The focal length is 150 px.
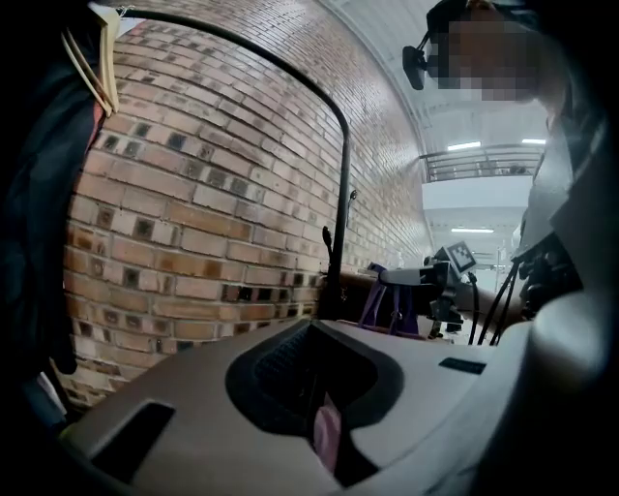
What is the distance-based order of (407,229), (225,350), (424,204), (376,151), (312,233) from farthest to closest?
(424,204), (407,229), (376,151), (312,233), (225,350)

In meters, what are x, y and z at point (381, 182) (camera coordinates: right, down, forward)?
(0.577, -0.530, 1.065)

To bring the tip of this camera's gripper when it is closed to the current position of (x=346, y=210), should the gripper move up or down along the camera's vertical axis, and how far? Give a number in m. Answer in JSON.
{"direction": "up", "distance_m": 0.141}

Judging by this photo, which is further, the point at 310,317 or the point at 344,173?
the point at 310,317

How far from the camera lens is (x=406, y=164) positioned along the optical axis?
1.777 m

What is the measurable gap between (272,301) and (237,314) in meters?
0.123

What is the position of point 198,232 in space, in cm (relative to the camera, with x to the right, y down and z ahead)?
(-29.3, -4.1, 32.7)

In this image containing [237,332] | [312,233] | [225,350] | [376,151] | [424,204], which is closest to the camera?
[225,350]

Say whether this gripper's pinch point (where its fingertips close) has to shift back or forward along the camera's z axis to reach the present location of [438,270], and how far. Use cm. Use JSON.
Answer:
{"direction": "forward", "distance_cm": 10.5}

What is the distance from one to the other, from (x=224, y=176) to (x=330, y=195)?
1.463 ft

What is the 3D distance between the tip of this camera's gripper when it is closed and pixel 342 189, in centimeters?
31.2

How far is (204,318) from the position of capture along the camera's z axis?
0.336 m

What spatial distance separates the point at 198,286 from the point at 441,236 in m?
5.994

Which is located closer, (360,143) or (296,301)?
(296,301)

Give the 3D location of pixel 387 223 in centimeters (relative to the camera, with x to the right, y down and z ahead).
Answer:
(65.6, -20.8, 115.8)

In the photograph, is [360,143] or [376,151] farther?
[376,151]

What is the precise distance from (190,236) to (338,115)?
21.47 inches

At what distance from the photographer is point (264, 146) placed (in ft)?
1.396

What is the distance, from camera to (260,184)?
0.433m

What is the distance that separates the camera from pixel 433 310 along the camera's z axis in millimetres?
205

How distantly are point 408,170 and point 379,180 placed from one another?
1.406 m

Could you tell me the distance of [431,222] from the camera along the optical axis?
12.171ft

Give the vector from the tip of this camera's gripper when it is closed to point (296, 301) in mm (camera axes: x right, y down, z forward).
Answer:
(-64, 159, 441)

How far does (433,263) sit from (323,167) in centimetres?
57.8

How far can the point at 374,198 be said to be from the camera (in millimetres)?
973

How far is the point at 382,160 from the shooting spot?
1.098m

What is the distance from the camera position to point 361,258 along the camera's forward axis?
2.847ft
